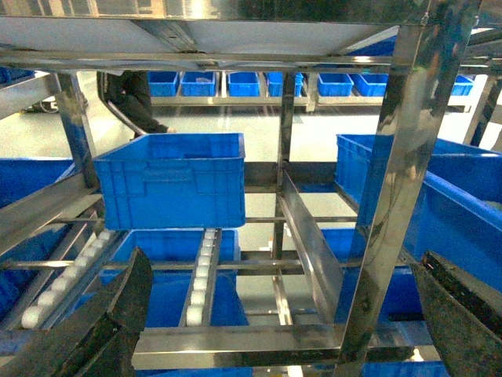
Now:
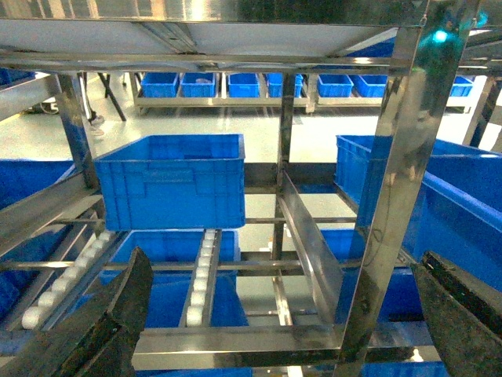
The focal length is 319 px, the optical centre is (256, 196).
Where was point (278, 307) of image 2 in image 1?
[278, 306]
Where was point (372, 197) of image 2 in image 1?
[372, 196]
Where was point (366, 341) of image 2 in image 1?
[367, 340]
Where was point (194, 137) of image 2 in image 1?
[194, 136]
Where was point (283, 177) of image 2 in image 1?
[283, 177]
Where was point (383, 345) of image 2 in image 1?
[383, 345]
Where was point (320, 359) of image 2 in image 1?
[320, 358]
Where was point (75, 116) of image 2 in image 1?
[75, 115]
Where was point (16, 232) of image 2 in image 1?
[16, 231]
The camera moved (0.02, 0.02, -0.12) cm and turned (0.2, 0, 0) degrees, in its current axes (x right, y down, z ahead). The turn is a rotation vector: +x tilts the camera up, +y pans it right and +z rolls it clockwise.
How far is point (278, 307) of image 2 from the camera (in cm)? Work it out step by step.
Match in image 1: (278, 306)
Lens distortion: small
Without the rotation = (278, 306) rotated by (-0.2, 0, 0) degrees = (278, 307)
Shift in x = 278 - 278 = 0 px, too small to triangulate
Depth by eye: about 108.9 cm
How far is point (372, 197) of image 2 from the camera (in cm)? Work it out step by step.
Match in image 1: (372, 196)
Lens distortion: small
Without the rotation = (372, 196) rotated by (-0.2, 0, 0) degrees = (372, 197)
Shift in x = 372 - 372 = 0 px, too small to triangulate
Depth by eye: about 30.6 cm
